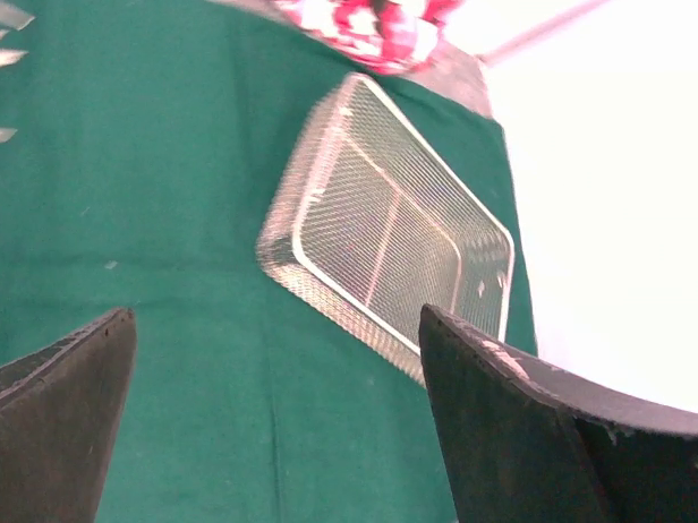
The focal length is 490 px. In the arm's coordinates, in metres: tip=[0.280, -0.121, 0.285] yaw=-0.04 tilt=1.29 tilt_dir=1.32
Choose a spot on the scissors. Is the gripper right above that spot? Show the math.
Scissors: at (18, 18)
Spot straight below the gripper: (62, 377)
Gap right in the image ≈ -0.075 m
Gap up in the image ≈ 0.266 m
Image right, in the arm's axes = (cos(yaw), sin(yaw)) = (cos(-0.04), sin(-0.04)) = (0.999, -0.040)
Image up, in the arm's axes = (-sin(yaw), cos(yaw)) = (0.040, 0.999)
Move = gap right · image right + gap up · image up = -0.075 · (0.999, -0.040) + 0.266 · (0.040, 0.999) = (-0.064, 0.269) m
Target = tip + move = (0.280, -0.121) + (-0.064, 0.269) = (0.216, 0.148) m
Distance to move = √((-0.064)² + 0.269²) = 0.277 m
Lined up (within 0.02 m)? 0.277 ≥ 0.02, so no
